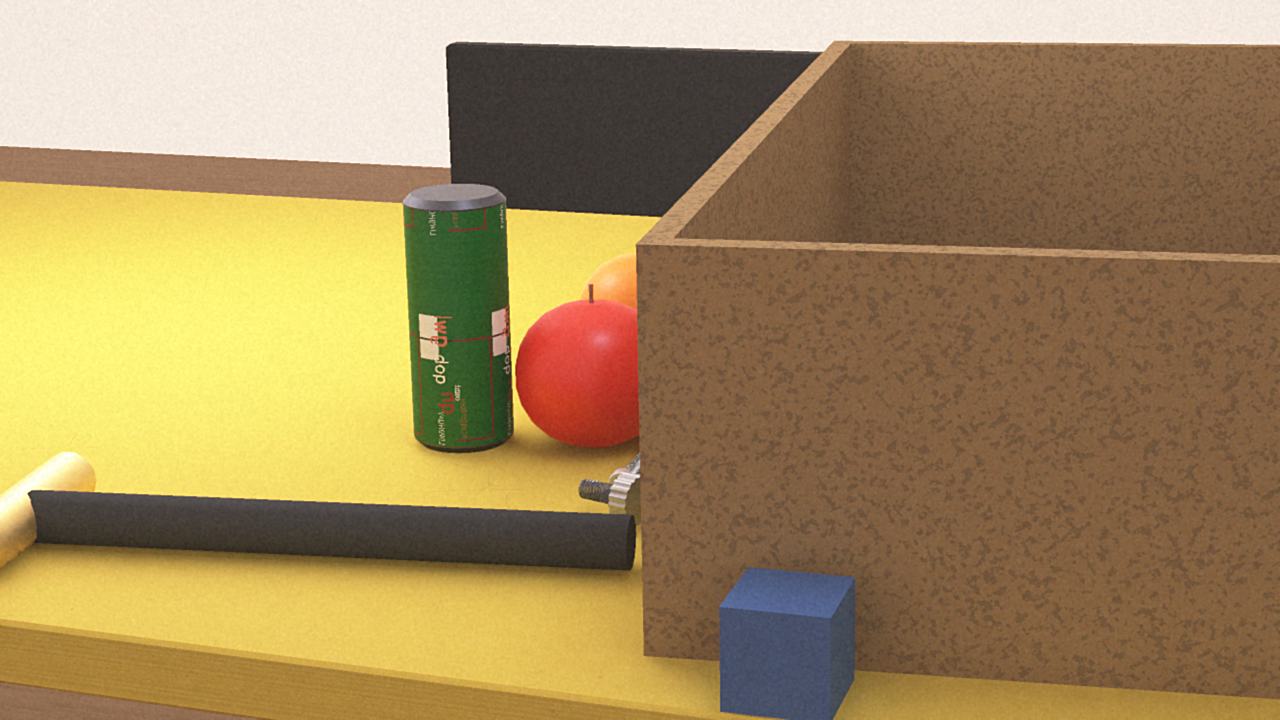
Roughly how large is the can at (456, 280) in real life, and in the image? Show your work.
True size ≈ 13.9 cm
Edge pixels: (453, 184), (463, 452)
Apparent size = √((463 − 453)² + (452 − 184)²) = 268 px
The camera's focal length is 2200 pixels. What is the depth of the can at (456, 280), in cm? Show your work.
Distance = focal length × true size / apparent size = 2200 × 13.9 / 268 = 114.1 cm
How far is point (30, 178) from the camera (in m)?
6.021
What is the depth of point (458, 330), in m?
1.126
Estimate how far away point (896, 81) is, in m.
1.393
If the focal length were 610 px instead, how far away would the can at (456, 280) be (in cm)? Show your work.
Distance = focal length × true size / apparent size = 610 × 13.9 / 268 = 31.6 cm
